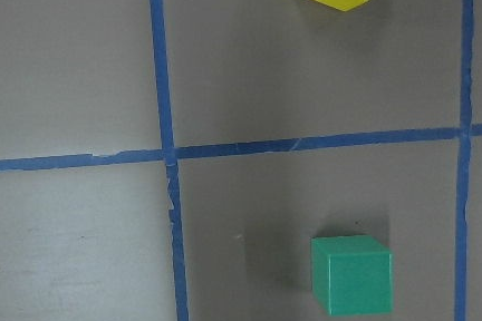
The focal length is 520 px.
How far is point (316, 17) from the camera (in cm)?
40.5
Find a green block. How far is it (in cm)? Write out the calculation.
Location: (352, 266)
Endpoints: (312, 275), (392, 275)
Size in pixels = 392 - 312 = 80 px
Physical size: about 6.0 cm
Depth = focal length * physical size / size in pixels = 520 * 6.0 / 80 = 39.0 cm
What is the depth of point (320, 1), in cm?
39.4
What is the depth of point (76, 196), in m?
0.427
